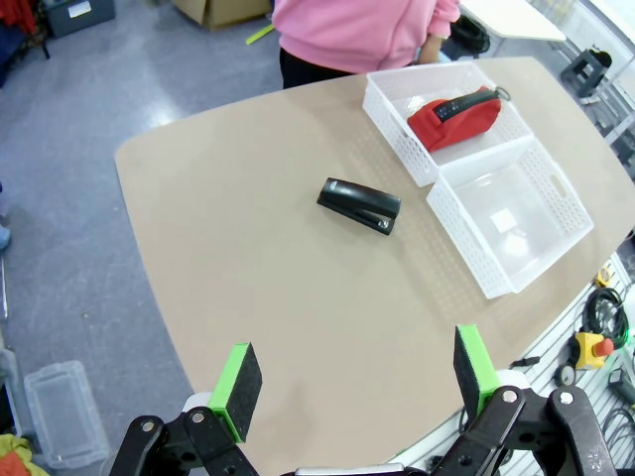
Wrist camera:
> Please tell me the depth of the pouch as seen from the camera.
21.1 inches
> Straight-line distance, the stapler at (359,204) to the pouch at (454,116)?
9.0 inches
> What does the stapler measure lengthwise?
4.4 inches
